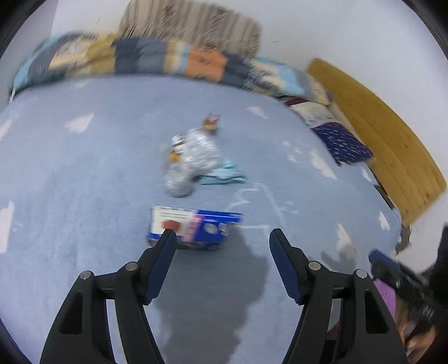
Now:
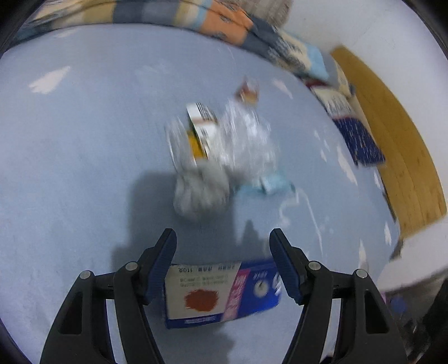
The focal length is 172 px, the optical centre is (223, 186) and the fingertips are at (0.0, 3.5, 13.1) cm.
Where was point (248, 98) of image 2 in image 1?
[207, 126]
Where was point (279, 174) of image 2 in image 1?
[230, 168]
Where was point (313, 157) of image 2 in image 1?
[278, 160]
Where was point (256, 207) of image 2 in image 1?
[217, 191]
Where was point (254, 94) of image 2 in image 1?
[212, 123]
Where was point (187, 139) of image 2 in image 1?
[171, 156]
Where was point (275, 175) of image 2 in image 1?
[226, 169]
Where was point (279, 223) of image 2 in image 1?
[237, 201]
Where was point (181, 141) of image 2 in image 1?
[167, 157]
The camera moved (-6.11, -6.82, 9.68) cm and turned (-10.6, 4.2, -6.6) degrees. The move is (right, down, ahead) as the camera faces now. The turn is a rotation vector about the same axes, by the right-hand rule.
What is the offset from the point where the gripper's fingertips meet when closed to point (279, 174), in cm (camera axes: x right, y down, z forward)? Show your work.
Match in image 1: (230, 168)
Lens distortion: small
With the camera's turn undone = (230, 168) rotated by (10.6, -4.2, 6.6) degrees = (221, 135)
Disparity in x = 221 - 279 = -58 px
Pixels from centre = 221 - 223 = -2 px
Depth = (focal length · move right - pixels from centre · move ahead) / disparity = (172 · (-6.11) - (-2) · 9.68) / (-58) = (-1050.92 - (-19.36)) / (-58) = -1031.56 / (-58) = 17.8 cm
Right of the camera ≈ 6.0 cm
Down from the camera ≈ -1.2 cm
From the fingertips = (right, down, depth) - fingertips = (6.0, -1.2, 17.8) - (0.0, 3.5, 13.1) = (6.0, -4.7, 4.7) cm
Would the fingertips close on that exact spot? no
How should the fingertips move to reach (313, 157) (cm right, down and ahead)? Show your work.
Match in image 1: (278, 160)
Lens distortion: too large to triangulate
Depth ≈ 30.7 cm
Right of the camera ≈ 18.1 cm
Down from the camera ≈ -5.8 cm
From the fingertips = (right, down, depth) - fingertips = (18.1, -5.8, 30.7) - (0.0, 3.5, 13.1) = (18.1, -9.3, 17.6) cm
Would the fingertips close on that exact spot? no
